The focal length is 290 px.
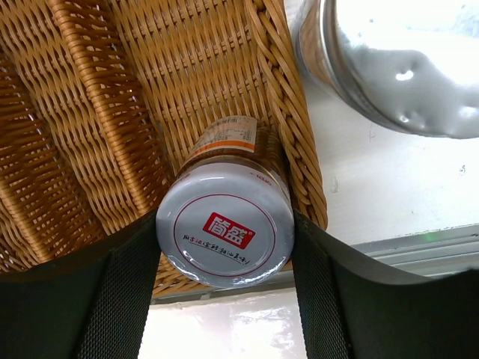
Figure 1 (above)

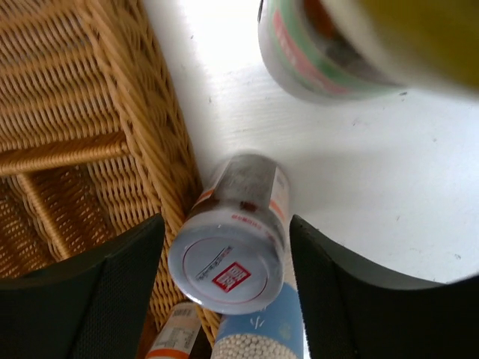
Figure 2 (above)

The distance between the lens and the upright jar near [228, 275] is 150 mm.
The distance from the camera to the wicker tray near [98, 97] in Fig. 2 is 212 mm.
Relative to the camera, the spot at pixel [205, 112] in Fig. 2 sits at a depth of 210 mm.
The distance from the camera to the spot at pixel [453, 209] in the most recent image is 210 mm.
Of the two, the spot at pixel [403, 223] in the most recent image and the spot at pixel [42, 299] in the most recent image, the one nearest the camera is the spot at pixel [42, 299] in the most recent image.
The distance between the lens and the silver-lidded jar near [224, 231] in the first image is 114 mm.
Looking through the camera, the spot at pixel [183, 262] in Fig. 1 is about 123 mm away.
